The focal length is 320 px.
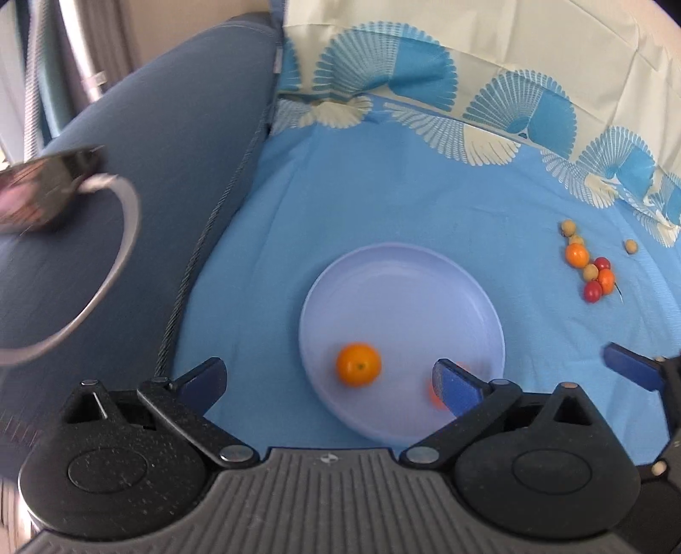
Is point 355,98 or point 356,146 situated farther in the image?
point 355,98

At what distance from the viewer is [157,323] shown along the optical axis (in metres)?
0.220

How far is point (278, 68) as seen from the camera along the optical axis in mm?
428

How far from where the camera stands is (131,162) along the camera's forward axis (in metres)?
0.197

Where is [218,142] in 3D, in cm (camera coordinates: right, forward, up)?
(-11.9, 29.4, 15.0)

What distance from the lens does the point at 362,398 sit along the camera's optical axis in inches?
9.84

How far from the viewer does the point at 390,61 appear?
0.427 m

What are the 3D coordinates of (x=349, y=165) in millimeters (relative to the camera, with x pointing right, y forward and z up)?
(24, 410, 162)

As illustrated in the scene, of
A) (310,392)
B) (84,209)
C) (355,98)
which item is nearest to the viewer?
(84,209)

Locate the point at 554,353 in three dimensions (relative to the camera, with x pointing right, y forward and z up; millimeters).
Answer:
(254, 290, -77)

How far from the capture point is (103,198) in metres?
0.167

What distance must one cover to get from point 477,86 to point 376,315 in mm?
461

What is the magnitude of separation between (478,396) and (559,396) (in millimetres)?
28

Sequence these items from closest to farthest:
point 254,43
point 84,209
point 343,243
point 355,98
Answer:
1. point 84,209
2. point 343,243
3. point 254,43
4. point 355,98

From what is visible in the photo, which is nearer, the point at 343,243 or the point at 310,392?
the point at 310,392

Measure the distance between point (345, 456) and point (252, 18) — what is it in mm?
694

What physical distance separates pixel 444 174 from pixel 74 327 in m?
0.463

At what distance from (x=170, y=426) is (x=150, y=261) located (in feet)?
0.584

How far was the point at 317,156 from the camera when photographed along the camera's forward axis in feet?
1.355

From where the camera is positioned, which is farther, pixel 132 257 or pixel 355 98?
pixel 355 98

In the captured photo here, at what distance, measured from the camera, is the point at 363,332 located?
28.3cm

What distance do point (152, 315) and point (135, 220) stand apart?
3.53 inches

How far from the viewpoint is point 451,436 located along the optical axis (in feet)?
0.217
